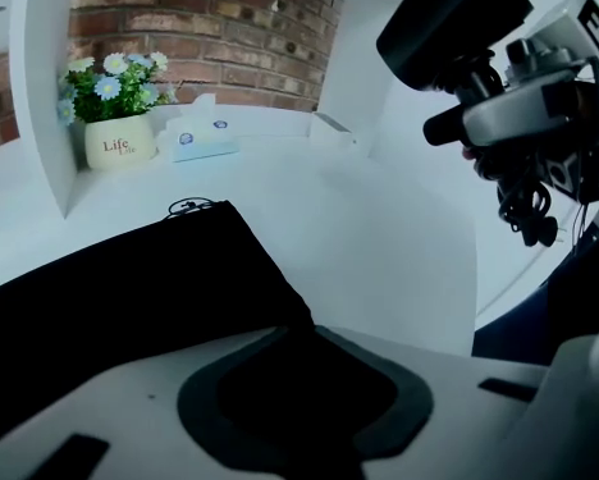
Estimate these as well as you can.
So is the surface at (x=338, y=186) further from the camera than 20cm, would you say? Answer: Yes
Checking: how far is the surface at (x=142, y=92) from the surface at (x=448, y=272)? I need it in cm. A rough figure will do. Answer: roughly 51cm
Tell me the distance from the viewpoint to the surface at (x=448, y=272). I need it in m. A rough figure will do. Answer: About 0.21m from the camera.
